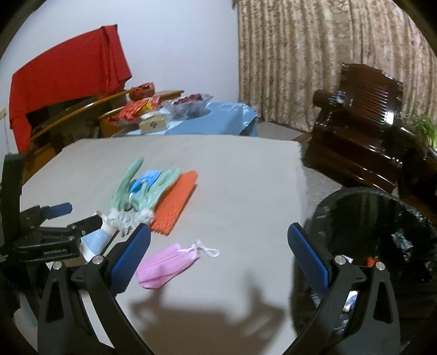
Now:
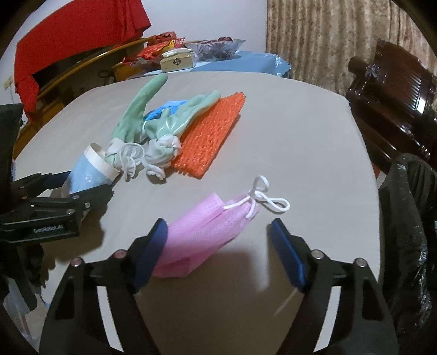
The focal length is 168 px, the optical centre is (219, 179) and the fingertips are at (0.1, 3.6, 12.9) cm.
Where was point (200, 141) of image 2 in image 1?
[166, 210]
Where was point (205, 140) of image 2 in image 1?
[169, 210]
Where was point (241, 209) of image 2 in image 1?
[189, 253]
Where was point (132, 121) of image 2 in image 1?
[122, 195]
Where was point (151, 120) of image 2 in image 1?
[134, 193]
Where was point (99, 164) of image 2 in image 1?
[104, 226]
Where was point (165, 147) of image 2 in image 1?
[144, 218]
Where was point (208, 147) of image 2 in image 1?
[171, 215]
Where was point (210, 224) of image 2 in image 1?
[172, 261]
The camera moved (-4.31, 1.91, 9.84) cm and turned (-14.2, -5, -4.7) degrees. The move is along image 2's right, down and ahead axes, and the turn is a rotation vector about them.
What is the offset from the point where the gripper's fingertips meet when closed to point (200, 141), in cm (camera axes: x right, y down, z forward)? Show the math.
Match in image 1: (166, 210)
Lens distortion: too large to triangulate
Depth by eye ≈ 17.0 cm
Right of the camera ≈ -2.0 cm
Down from the camera ≈ -4.0 cm
From the fingertips = (right, down, depth) − fingertips = (-2.0, -4.0, 17.0) − (0.1, 3.6, 12.9) = (-2.1, -7.6, 4.1) cm
Between the fingers? no
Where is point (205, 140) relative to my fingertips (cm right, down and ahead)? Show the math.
Match in image 1: (169, 210)
Lens distortion: too large to triangulate
Depth by eye ≈ 16.9 cm
Right of the camera = (x − centre x) × depth / focal length = (205 − 219) × 16.9 / 168 = -1.4 cm
Down from the camera = (y − centre y) × depth / focal length = (140 − 179) × 16.9 / 168 = -3.9 cm
From the fingertips = (right, down, depth) − fingertips = (-1.4, -3.9, 16.9) − (0.1, 3.6, 12.9) = (-1.5, -7.5, 4.0) cm
Between the fingers? no
